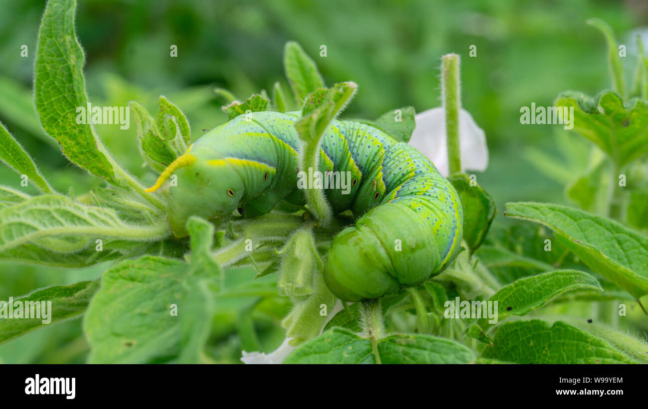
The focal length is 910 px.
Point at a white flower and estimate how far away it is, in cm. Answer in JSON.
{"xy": [282, 347], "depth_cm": 21.2}
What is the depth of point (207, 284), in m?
0.160
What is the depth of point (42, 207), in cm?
17.6
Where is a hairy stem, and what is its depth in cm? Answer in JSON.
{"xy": [451, 108], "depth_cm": 22.2}
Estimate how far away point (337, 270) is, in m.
0.193
